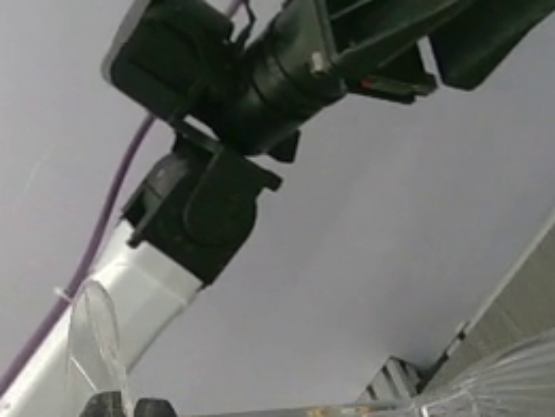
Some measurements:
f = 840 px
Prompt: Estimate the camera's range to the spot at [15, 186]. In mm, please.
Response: ~734 millimetres

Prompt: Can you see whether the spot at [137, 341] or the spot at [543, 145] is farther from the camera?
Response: the spot at [543, 145]

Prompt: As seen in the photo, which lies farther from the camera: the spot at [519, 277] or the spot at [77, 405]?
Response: the spot at [519, 277]

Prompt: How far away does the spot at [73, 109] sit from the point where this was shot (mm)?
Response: ~711 millimetres

